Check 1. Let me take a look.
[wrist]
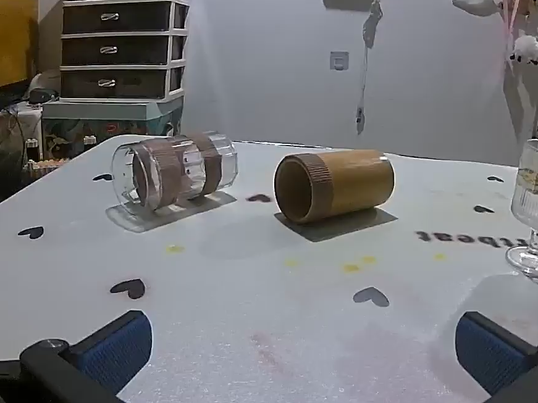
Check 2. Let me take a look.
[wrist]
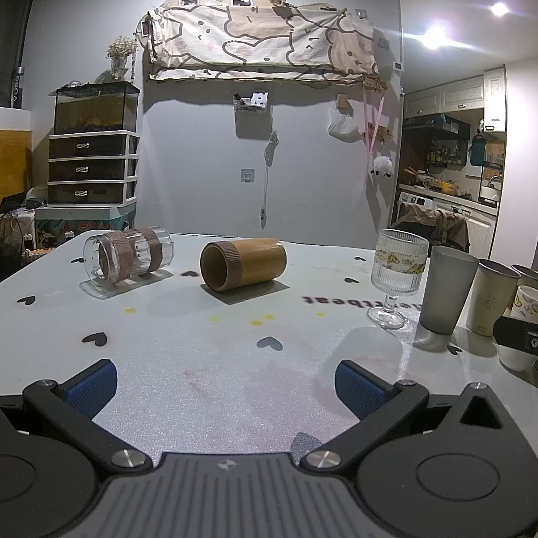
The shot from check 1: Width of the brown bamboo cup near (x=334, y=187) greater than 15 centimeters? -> no
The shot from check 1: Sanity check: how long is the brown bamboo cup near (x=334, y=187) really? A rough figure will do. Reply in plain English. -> I'd guess 14 centimeters.
